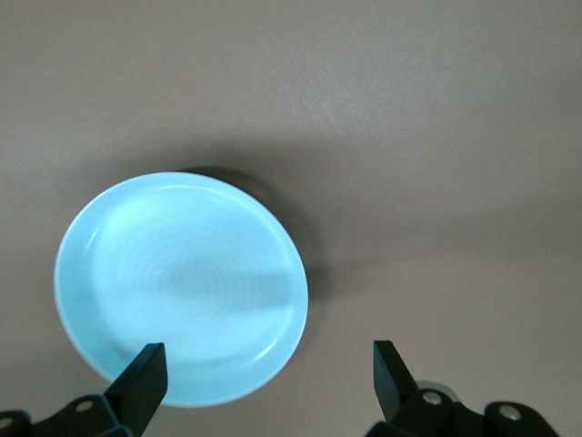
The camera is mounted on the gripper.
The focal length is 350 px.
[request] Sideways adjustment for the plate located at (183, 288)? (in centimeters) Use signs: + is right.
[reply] -7.5
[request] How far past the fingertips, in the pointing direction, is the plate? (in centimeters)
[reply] 11.3
